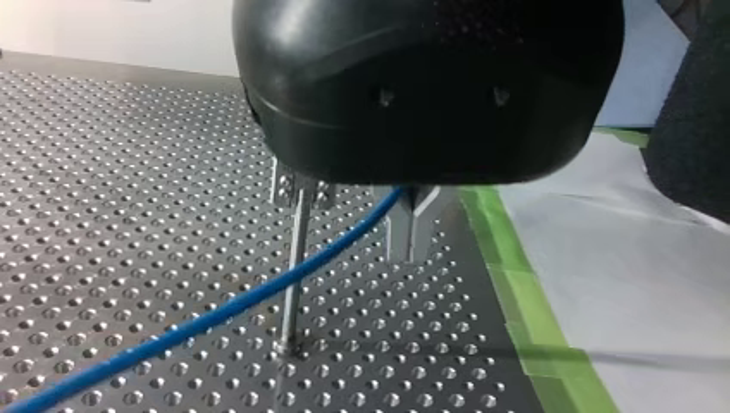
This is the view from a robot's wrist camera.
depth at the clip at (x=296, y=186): 10.0 in
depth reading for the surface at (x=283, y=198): 10.3 in
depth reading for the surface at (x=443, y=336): 13.9 in
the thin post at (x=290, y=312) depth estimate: 12.0 in
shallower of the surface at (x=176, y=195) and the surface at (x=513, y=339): the surface at (x=513, y=339)
